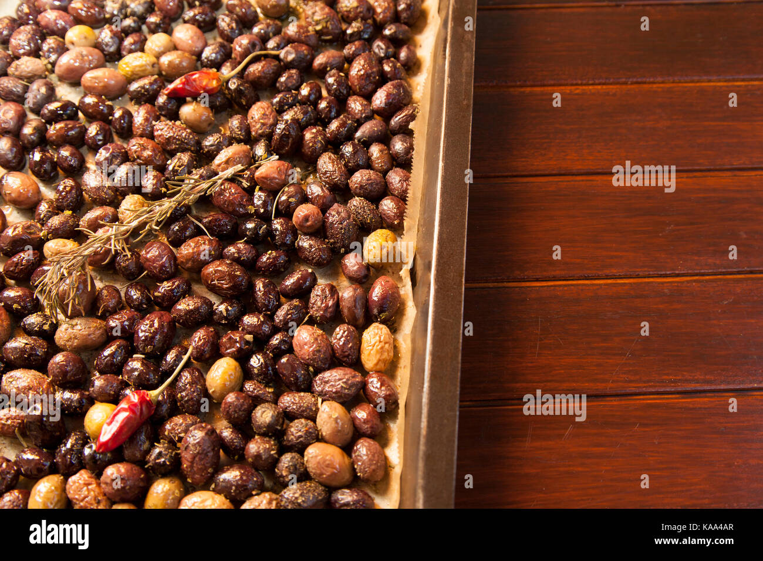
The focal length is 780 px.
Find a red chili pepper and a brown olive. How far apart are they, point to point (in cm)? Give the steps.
Red chili pepper: pixel (206, 79), depth ≈ 32.4 cm
Brown olive: pixel (200, 453), depth ≈ 25.8 cm
Offset in the image plane ≈ 14.1 cm
Depth offset = 32.4 − 25.8 = 6.6 cm
Distance = √(offset in the image plane² + depth offset²) = √(14.1² + 6.6²) = 15.6 cm
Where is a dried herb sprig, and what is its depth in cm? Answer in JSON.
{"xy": [120, 240], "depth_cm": 28.6}
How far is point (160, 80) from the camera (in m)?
0.330
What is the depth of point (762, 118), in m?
0.340
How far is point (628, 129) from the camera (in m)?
0.339
